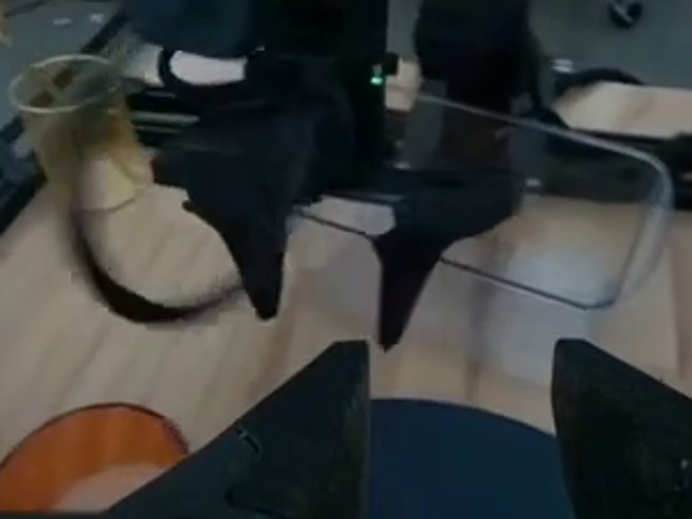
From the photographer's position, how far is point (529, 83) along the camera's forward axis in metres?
0.58

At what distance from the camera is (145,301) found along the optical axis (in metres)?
0.56

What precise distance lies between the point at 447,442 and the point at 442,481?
27 mm

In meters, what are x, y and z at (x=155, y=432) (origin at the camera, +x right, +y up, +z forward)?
(-0.088, -0.081, 0.356)

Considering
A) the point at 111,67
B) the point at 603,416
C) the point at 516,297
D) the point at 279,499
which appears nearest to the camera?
the point at 279,499

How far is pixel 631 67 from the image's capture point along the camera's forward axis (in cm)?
232.3

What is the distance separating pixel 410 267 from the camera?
13.69 inches

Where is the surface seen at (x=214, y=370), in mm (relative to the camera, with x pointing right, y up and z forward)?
(-87, -75, 514)

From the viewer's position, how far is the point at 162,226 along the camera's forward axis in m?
0.63

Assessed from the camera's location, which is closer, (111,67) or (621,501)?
(621,501)

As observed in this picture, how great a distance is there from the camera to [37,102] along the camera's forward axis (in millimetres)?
591

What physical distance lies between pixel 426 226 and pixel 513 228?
29.0cm

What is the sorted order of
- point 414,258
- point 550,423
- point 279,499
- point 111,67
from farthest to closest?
point 111,67, point 550,423, point 414,258, point 279,499

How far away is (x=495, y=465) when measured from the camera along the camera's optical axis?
0.45m

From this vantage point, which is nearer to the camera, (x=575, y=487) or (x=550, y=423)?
(x=575, y=487)

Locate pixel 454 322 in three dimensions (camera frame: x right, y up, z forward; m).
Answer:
(0.078, -0.045, 0.528)

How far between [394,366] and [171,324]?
0.17 m

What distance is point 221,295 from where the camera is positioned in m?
0.56

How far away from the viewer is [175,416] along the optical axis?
1.609ft

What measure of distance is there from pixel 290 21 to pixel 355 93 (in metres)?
0.04

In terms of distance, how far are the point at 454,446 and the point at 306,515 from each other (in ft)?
1.34

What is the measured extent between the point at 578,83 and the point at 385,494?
478mm

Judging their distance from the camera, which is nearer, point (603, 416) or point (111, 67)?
point (603, 416)
